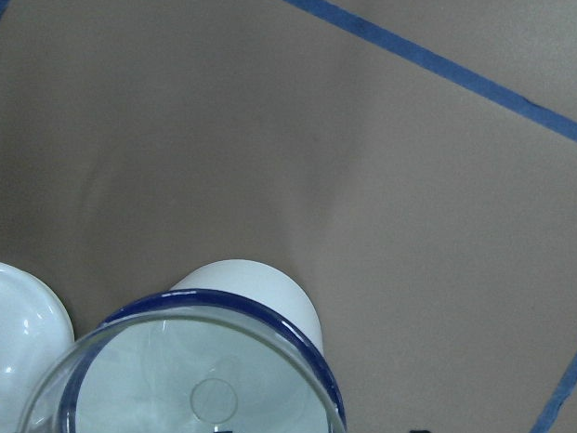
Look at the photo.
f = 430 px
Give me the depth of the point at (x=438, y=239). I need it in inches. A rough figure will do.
10
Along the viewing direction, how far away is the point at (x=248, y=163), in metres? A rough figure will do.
0.25
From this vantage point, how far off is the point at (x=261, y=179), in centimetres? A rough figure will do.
25
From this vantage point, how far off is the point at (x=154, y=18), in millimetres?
243
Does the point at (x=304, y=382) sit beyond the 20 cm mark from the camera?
nope
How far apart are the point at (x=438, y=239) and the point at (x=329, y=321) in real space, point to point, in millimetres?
79
